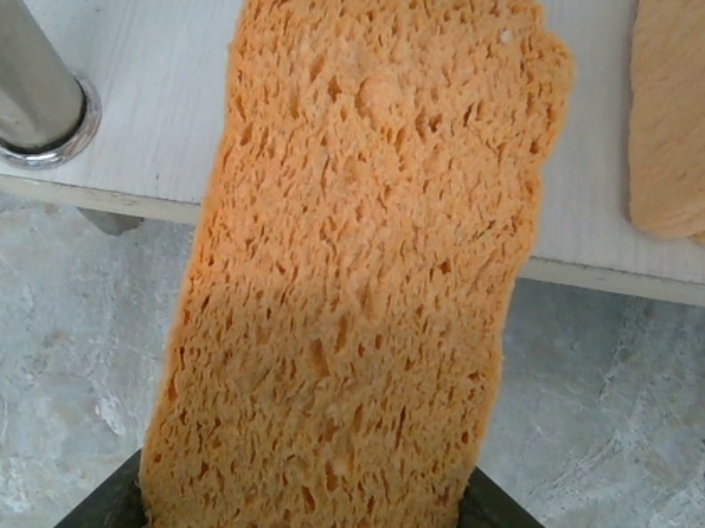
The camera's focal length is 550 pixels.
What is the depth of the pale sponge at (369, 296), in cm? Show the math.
Actual size ≈ 4.3 cm
Edge pixels: (191, 257), (502, 325)
Apparent size = sqrt((502 - 191)^2 + (325 - 257)^2) = 318 px
Distance from the camera = focal length * actual size / apparent size = 550 * 4.3 / 318 = 7.4 cm
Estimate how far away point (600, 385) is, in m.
0.188
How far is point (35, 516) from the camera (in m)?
0.181
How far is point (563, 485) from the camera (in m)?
0.180
